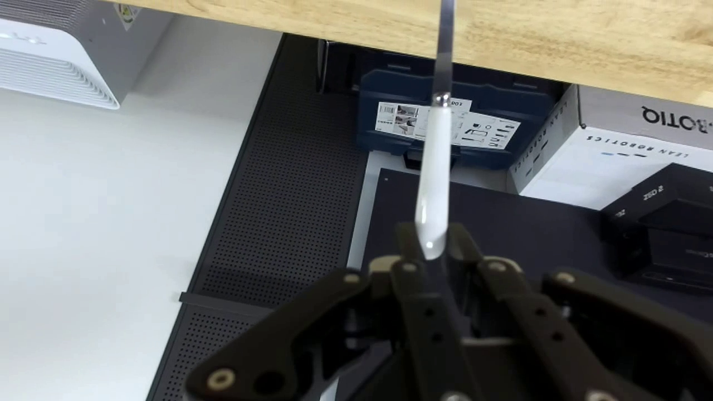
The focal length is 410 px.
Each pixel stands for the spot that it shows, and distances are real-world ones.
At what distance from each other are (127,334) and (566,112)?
94.9 centimetres

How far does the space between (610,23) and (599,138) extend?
0.39 m

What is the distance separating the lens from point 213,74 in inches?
42.92

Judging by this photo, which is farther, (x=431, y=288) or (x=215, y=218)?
(x=215, y=218)

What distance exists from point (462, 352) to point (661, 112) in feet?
2.73

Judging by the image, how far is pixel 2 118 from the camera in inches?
39.01

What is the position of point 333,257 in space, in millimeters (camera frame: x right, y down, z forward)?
(-55, 121, 899)

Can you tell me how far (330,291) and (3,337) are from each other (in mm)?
999

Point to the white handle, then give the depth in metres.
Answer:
(435, 167), 0.157 metres

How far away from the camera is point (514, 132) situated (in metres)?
0.86

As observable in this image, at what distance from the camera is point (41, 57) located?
2.848 feet

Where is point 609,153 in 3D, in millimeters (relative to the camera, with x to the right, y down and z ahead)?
(461, -89, 749)

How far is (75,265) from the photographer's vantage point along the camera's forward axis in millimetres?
864

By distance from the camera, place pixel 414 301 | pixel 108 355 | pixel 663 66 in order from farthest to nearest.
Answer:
pixel 108 355 → pixel 663 66 → pixel 414 301

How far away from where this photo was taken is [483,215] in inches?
35.77

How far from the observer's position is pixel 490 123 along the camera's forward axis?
2.781 ft

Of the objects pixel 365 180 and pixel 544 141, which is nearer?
pixel 544 141

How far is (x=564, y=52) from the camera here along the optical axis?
411 millimetres
